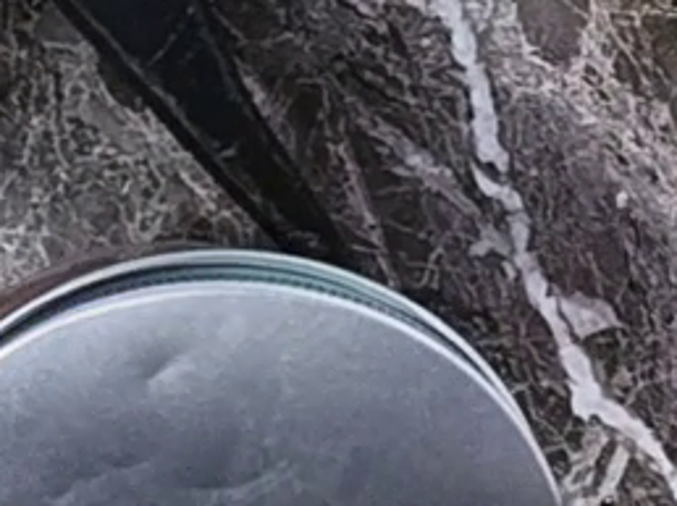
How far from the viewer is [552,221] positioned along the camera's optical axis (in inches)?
6.99

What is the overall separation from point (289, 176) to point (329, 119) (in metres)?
0.058

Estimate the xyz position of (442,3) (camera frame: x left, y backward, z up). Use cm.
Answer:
(-2.1, -17.3, 4.9)

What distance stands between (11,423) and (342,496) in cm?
3.6

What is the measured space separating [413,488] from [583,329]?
9.3 cm

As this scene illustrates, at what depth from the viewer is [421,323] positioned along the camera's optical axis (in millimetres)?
103

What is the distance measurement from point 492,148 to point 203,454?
102 mm

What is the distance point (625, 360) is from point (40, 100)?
129 mm

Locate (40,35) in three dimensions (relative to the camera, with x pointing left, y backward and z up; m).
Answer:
(0.058, -0.164, 0.042)

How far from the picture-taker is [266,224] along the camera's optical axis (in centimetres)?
11.7

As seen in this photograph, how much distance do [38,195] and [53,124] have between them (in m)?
0.014

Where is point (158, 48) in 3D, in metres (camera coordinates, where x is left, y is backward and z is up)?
(0.021, -0.103, 0.024)

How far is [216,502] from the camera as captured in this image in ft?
0.309

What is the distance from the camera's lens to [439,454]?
3.81 inches

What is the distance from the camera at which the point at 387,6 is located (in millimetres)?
171

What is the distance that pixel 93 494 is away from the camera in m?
0.092

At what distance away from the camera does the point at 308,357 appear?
9.4 cm

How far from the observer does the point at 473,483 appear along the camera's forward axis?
9.8 cm
